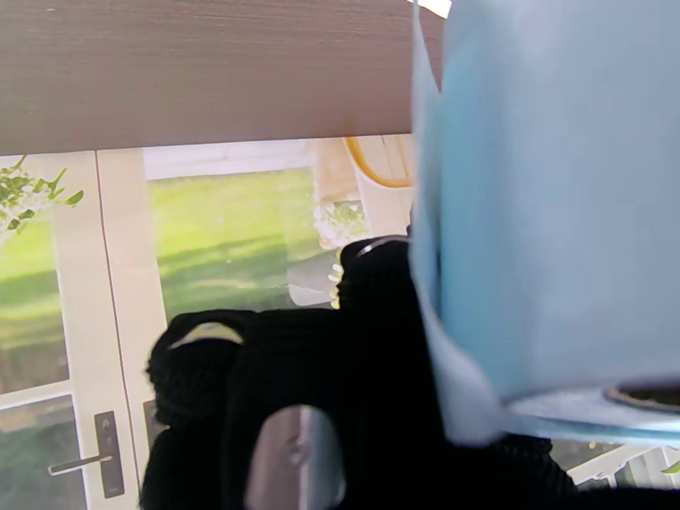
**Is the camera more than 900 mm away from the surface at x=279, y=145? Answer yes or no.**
no

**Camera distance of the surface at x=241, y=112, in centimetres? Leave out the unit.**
35.7

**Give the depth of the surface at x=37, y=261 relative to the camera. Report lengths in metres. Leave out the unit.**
0.376

